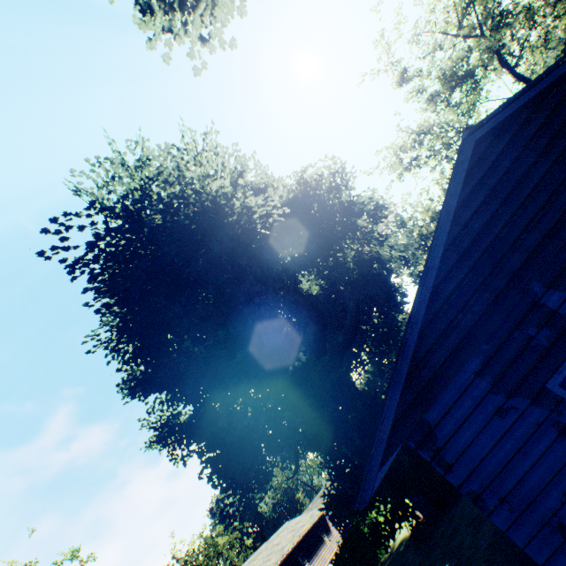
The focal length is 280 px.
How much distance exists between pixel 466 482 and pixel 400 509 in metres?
12.1

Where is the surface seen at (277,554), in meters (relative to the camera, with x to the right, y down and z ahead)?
(-0.51, 24.28, 25.27)

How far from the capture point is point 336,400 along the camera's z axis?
61.8ft

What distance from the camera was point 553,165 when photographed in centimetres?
492

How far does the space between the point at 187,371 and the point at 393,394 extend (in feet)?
57.6

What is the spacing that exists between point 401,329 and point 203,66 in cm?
2222

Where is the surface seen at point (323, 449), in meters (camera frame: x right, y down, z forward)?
(2.47, 10.24, 17.39)

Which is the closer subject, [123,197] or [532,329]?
[532,329]

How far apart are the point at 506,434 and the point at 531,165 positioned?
4.61 metres

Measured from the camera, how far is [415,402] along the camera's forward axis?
16.5ft

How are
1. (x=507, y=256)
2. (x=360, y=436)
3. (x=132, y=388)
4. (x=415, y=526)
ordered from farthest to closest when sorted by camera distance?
1. (x=132, y=388)
2. (x=360, y=436)
3. (x=415, y=526)
4. (x=507, y=256)

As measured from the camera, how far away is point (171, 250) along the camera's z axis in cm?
1672

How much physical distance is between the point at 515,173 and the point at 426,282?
2639 millimetres

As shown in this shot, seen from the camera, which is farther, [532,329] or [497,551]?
[497,551]

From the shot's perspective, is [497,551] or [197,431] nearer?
[497,551]

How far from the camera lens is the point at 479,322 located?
4.87 meters

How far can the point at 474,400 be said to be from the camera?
4641 millimetres

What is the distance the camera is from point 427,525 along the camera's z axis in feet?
49.3

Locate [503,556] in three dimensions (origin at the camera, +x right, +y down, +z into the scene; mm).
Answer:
(6079, 7541, 7797)

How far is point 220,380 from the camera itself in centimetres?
1827

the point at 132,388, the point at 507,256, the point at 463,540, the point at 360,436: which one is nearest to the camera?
the point at 507,256

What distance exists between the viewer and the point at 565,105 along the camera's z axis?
5.05 metres

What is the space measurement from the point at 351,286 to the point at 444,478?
15219 millimetres
